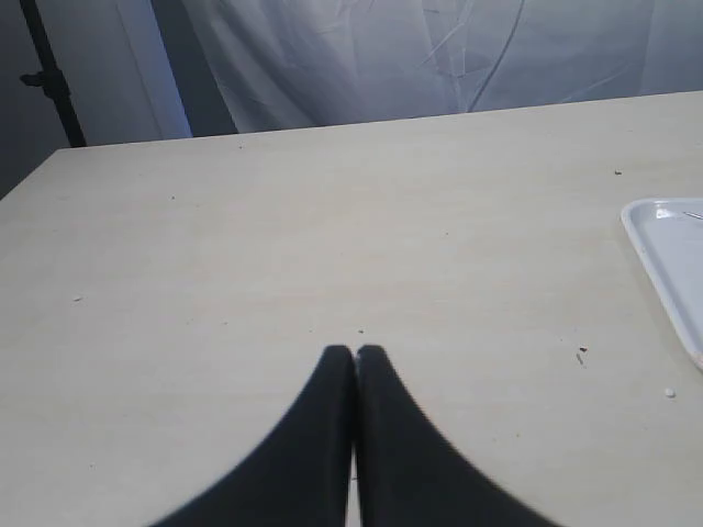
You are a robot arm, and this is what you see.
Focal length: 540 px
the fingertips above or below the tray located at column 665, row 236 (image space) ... below
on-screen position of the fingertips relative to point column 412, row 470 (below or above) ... above
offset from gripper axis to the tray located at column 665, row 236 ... right by 238 millimeters / down by 72 millimeters
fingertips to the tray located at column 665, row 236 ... 381 millimeters
